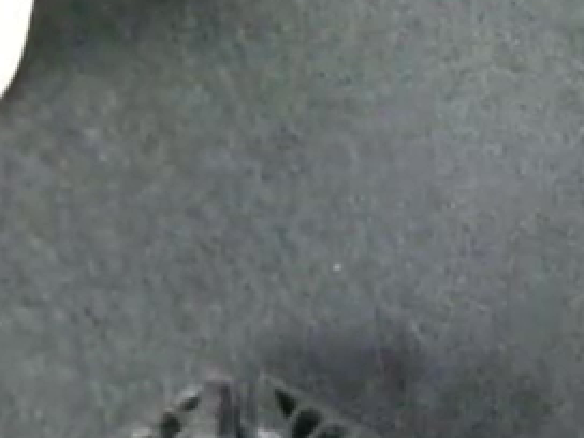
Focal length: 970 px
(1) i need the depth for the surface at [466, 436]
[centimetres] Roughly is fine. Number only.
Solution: 14
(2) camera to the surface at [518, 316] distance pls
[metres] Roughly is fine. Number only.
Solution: 0.15
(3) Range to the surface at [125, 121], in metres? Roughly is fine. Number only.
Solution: 0.14
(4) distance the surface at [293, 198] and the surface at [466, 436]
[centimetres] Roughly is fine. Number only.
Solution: 5
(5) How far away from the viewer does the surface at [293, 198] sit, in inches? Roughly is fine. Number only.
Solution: 6
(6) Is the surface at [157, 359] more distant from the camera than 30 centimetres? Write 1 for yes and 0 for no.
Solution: 0
